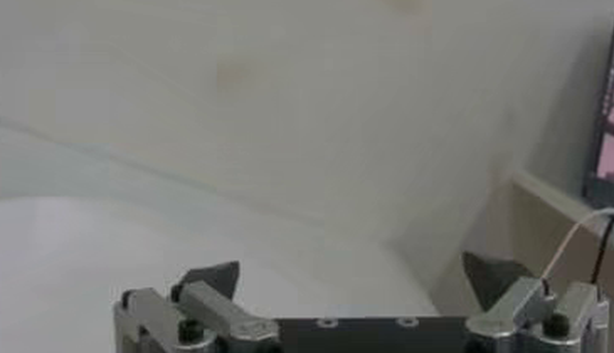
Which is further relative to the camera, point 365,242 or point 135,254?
point 365,242

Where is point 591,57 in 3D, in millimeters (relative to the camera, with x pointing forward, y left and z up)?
(742, -395, 164)

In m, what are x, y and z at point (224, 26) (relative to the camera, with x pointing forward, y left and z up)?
(0.658, 0.098, 0.181)

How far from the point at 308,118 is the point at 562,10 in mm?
374

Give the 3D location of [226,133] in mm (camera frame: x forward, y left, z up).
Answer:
(690, 99, 54)

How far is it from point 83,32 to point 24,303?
15.05 inches

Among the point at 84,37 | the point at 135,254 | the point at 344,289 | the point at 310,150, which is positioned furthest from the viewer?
the point at 310,150

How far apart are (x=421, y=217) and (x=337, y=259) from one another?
0.563ft

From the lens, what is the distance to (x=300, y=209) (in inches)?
28.73

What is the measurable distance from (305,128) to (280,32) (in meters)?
0.124

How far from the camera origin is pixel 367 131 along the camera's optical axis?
72.0cm

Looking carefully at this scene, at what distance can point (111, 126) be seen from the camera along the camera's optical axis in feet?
2.181

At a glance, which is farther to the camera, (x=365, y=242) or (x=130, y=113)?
(x=365, y=242)

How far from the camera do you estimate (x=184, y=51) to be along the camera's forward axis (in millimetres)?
658

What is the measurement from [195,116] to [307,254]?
0.215m

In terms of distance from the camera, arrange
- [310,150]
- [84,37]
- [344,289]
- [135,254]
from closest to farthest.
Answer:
[135,254], [344,289], [84,37], [310,150]

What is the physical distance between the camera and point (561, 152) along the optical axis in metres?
0.771

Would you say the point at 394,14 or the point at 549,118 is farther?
the point at 549,118

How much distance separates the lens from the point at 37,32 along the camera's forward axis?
0.626 meters

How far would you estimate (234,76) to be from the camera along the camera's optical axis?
67.5 cm

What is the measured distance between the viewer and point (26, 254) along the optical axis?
39.4 centimetres

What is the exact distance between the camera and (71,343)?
0.334m

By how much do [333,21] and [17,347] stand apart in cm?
50.0
